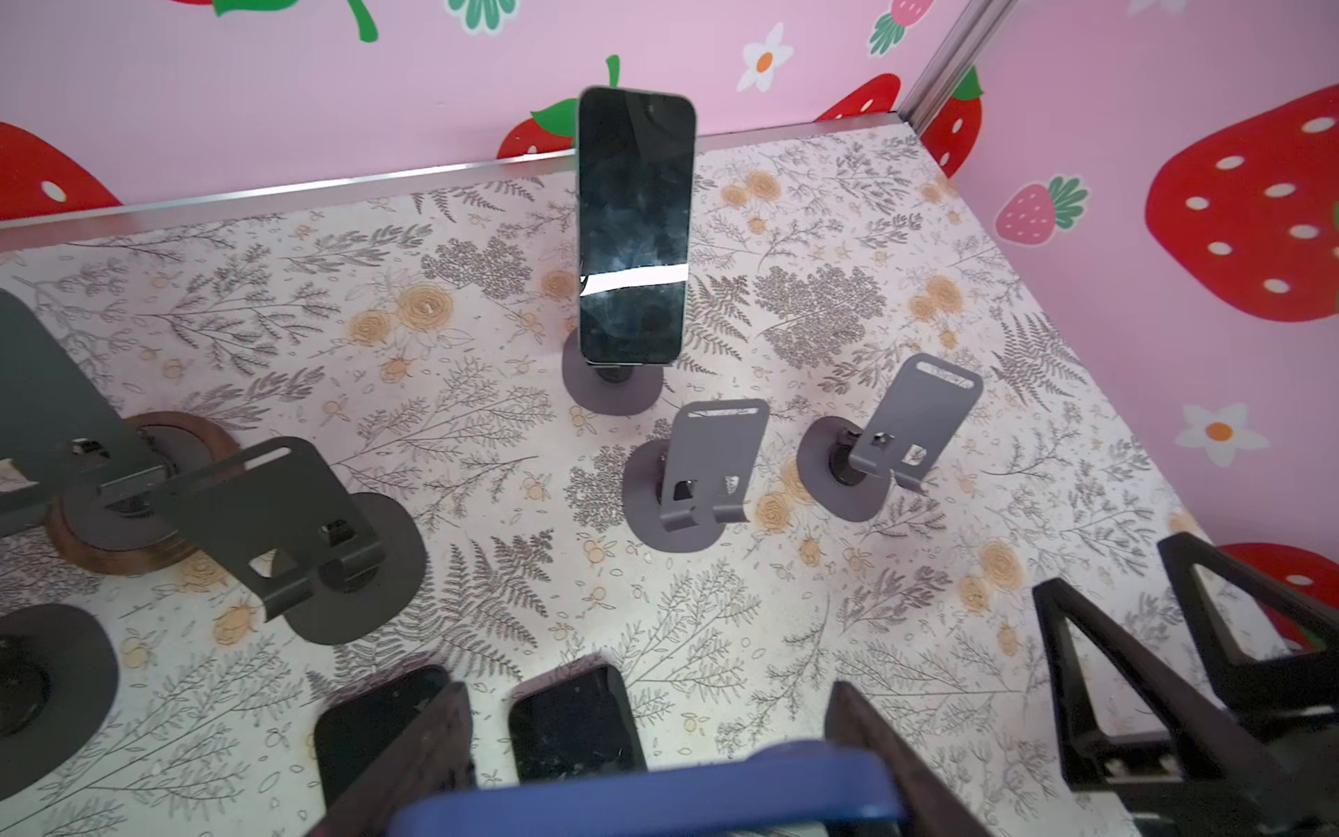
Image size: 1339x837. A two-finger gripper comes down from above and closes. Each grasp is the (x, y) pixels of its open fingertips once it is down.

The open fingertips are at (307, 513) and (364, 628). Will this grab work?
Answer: No

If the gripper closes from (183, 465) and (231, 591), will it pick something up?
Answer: Yes

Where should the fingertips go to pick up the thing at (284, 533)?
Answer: [[151, 551], [373, 467]]

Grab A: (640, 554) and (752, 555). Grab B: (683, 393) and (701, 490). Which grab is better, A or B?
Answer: B

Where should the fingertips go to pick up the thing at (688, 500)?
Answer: [[652, 425], [769, 435]]

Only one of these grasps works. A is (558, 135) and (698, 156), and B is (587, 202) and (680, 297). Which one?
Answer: A

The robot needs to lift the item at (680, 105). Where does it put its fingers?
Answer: [[563, 208], [699, 226]]

